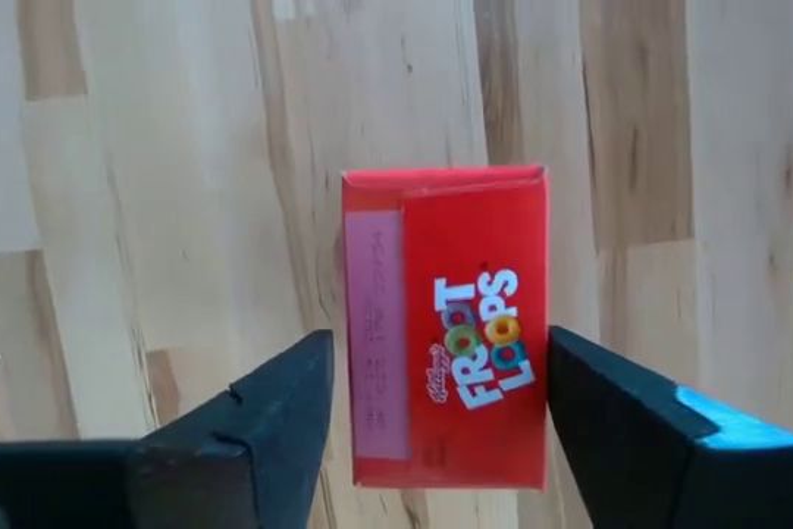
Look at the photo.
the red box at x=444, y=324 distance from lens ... 0.10 metres
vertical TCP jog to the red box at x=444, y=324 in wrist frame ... 0.01 metres up
